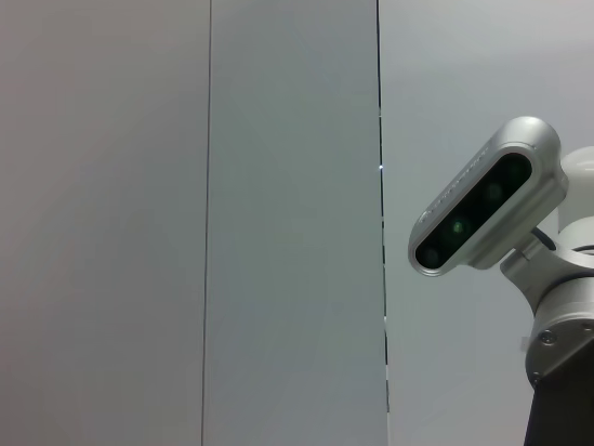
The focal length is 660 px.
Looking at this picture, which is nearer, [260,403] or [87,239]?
[87,239]

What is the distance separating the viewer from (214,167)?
682 millimetres

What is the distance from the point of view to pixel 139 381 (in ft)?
1.900

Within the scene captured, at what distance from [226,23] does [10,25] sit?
269 millimetres

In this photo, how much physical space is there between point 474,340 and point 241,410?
37.4cm

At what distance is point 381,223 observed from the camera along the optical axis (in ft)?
3.186

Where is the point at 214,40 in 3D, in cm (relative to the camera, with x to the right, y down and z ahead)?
(-8.7, -19.4, 69.8)

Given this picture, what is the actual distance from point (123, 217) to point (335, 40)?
0.454m

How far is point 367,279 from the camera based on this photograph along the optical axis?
92.5 cm

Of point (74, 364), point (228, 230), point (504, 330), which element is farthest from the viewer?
point (504, 330)

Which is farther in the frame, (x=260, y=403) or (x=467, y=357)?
(x=467, y=357)

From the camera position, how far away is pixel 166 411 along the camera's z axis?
60.3cm

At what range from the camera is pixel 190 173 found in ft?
2.136

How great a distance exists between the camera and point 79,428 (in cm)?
52.5

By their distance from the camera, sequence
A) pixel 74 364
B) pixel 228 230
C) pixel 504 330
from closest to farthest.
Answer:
pixel 74 364 → pixel 228 230 → pixel 504 330

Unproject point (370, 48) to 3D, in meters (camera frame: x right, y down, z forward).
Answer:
(0.108, -0.258, 0.978)

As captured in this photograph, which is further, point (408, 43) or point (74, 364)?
point (408, 43)

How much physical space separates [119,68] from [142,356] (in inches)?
10.13

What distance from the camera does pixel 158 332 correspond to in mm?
601

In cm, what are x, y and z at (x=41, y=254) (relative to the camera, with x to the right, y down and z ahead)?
(-19.7, 2.5, 50.5)

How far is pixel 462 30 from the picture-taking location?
962 mm

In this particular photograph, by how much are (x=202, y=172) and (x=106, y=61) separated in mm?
147

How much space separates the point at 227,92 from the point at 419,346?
46.9 centimetres
